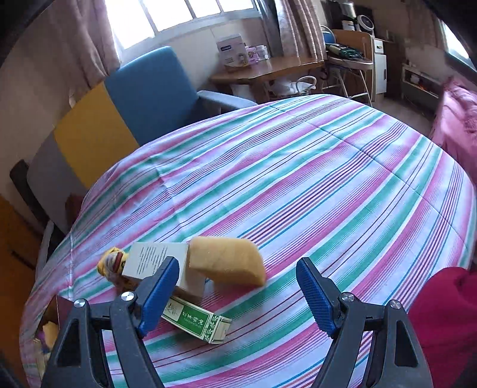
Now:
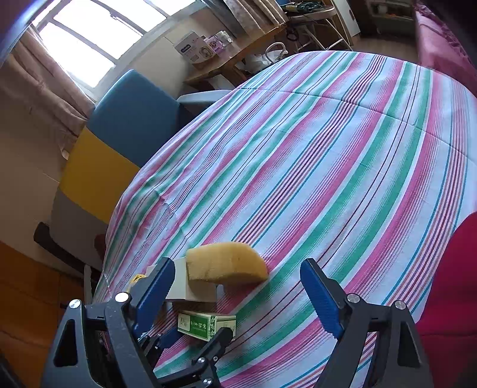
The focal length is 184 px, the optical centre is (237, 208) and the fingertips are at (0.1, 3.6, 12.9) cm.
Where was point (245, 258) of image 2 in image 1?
[254, 259]
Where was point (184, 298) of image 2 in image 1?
[178, 285]
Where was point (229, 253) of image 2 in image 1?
[243, 250]
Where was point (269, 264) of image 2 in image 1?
[268, 271]
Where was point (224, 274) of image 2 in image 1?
[235, 269]
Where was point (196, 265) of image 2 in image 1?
[202, 253]
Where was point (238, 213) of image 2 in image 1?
[244, 217]
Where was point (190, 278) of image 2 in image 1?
[190, 265]
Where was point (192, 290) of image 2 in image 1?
[186, 279]
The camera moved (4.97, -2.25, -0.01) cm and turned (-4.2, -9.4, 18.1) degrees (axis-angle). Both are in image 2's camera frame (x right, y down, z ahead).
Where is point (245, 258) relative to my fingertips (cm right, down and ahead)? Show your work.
In image 1: (254, 259)
Lens distortion: small
Corrected for the turn = (254, 259) rotated by (4.2, 9.4, -18.1) degrees = (298, 234)
Disparity in x = 298 - 245 = 53 px
Pixels from centre = 298 - 237 = 61 px
Depth = (focal length × move right - pixels from centre × move ahead) / disparity = (184 × 4.97 - 61 × (-0.01)) / 53 = (914.48 - (-0.61)) / 53 = 915.09 / 53 = 17.3 cm
Right of the camera = (x - centre x) × depth / focal length = (245 - 237) × 17.3 / 184 = 0.8 cm
Down from the camera = (y - centre y) × depth / focal length = (258 - 208) × 17.3 / 184 = 4.7 cm
Offset = (right, down, depth) - fingertips = (0.8, 4.7, 17.3) - (0.1, 3.6, 12.9) = (0.7, 1.1, 4.4) cm
Between the fingers? no
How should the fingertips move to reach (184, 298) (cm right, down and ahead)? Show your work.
In image 1: (178, 285)
Lens distortion: significant, but it mostly cancels in the depth
Corrected for the turn = (178, 285) rotated by (4.2, 9.4, -18.1) degrees = (234, 277)
Disparity in x = 234 - 184 = 50 px
Pixels from centre = 234 - 237 = -3 px
Depth = (focal length × move right - pixels from centre × move ahead) / disparity = (184 × 4.97 - (-3) × (-0.01)) / 50 = (914.48 - 0.03) / 50 = 914.45 / 50 = 18.3 cm
Right of the camera ≈ -5.9 cm
Down from the camera ≈ 10.1 cm
Offset = (right, down, depth) - fingertips = (-5.9, 10.1, 18.3) - (0.1, 3.6, 12.9) = (-6.0, 6.5, 5.4) cm
Between the fingers? no
